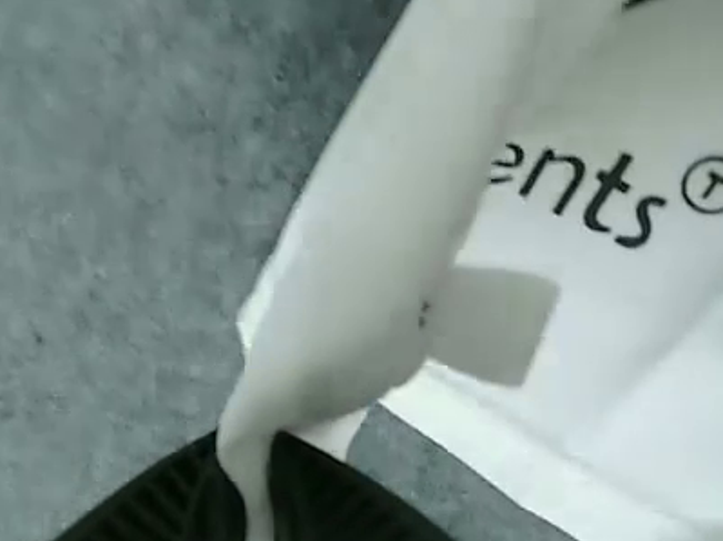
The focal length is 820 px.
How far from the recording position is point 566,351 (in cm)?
19.5

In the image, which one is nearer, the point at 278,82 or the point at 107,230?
the point at 278,82

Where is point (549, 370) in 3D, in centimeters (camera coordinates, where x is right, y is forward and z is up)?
(4.5, 19.7, -2.4)

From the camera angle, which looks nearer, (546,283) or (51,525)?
(546,283)

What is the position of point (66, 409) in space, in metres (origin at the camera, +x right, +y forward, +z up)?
(-0.101, 0.271, -0.048)

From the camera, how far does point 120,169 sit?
243mm

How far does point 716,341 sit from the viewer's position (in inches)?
7.13

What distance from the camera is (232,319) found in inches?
9.21

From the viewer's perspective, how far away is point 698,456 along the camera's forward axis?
0.611 ft

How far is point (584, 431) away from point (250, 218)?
103mm

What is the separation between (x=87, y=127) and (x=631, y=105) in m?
0.155

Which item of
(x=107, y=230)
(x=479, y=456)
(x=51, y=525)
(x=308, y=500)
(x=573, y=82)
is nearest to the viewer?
(x=308, y=500)

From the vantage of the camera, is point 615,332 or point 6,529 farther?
point 6,529

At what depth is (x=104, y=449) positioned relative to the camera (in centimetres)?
26.6

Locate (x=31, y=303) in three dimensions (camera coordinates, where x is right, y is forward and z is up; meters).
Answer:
(-0.112, 0.270, -0.011)

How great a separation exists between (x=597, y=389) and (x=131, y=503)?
0.122 meters

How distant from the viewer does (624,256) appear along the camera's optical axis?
18.6 cm

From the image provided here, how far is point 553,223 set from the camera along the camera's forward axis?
19.1 cm

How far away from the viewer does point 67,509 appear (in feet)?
0.916

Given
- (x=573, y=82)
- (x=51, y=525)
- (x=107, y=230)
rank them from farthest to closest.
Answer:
(x=51, y=525), (x=107, y=230), (x=573, y=82)

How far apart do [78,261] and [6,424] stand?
0.076 m

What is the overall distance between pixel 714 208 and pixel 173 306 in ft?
0.483

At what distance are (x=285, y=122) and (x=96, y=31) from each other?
6.9cm
